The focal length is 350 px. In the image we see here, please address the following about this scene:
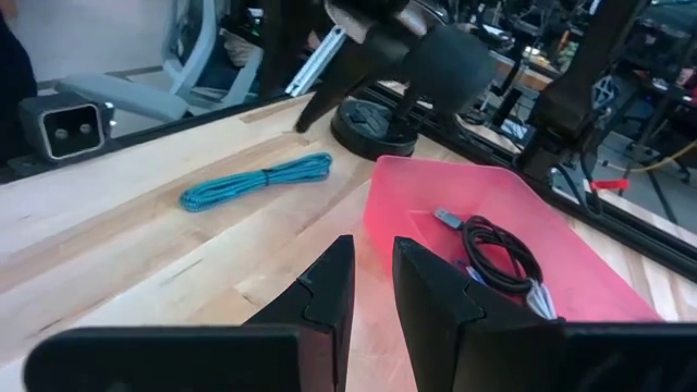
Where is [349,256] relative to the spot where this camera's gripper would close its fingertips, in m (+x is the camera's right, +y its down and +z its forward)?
(-0.010, -0.003, -0.020)

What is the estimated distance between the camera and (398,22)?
203mm

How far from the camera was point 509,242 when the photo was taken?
0.376 m

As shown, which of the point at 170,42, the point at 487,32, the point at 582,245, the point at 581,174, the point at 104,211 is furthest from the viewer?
the point at 487,32

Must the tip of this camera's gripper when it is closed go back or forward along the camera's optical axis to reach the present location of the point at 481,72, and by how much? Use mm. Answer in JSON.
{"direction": "forward", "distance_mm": 67}

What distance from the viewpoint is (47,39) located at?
5.230 feet

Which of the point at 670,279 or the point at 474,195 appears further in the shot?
the point at 670,279

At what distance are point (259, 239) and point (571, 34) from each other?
5.376ft

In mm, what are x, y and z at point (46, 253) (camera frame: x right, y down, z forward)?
(-201, 39, 237)

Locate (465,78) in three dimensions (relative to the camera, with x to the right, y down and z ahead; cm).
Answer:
(5.9, -5.7, 17.4)

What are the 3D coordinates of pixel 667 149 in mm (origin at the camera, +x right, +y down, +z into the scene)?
(2993, -420, 3262)

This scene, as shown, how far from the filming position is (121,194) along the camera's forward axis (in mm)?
296

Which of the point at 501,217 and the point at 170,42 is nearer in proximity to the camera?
the point at 501,217

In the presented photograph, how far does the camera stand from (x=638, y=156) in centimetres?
340.5

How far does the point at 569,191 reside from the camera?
0.532 metres

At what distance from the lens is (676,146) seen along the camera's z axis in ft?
10.543

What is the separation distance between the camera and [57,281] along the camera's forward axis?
0.736 ft

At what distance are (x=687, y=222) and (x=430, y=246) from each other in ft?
11.146

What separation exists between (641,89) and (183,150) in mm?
4279

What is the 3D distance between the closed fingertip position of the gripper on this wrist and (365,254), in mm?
225

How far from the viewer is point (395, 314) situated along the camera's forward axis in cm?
28.6

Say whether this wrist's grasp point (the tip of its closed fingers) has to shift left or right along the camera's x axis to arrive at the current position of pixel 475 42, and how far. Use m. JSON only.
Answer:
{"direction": "right", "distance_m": 0.056}

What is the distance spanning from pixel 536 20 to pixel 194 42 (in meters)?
1.292

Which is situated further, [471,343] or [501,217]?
[501,217]

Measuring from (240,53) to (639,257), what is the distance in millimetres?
1255

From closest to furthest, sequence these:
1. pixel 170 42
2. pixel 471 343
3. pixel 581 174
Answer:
pixel 471 343 < pixel 581 174 < pixel 170 42

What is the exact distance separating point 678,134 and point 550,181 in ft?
12.571
